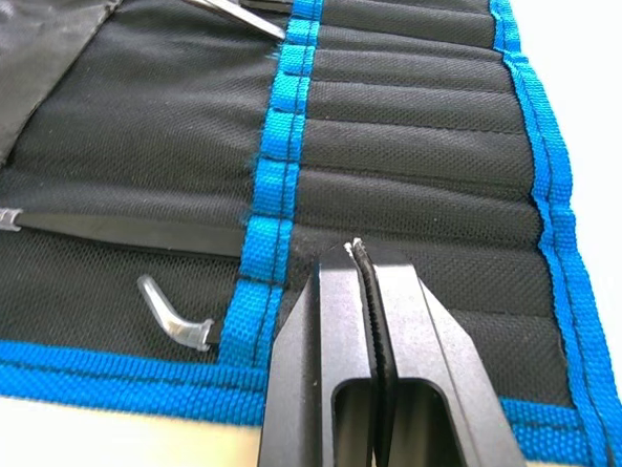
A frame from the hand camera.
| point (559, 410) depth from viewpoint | 9 cm. |
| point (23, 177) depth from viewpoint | 12 cm. |
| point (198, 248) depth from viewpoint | 11 cm. |
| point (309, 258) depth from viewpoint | 11 cm. |
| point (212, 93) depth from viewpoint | 13 cm. |
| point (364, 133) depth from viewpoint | 13 cm. |
